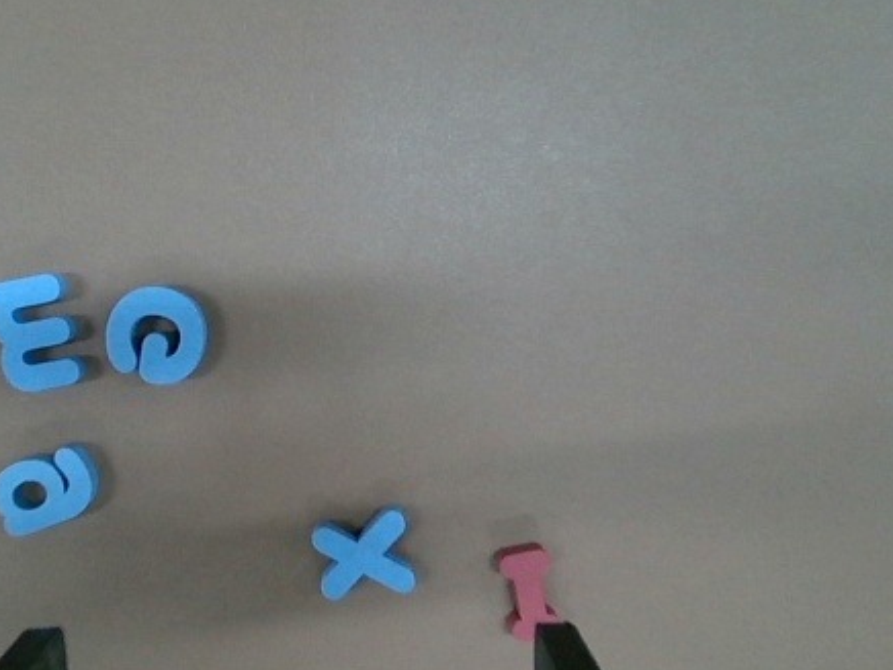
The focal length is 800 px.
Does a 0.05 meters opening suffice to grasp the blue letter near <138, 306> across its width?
Yes.

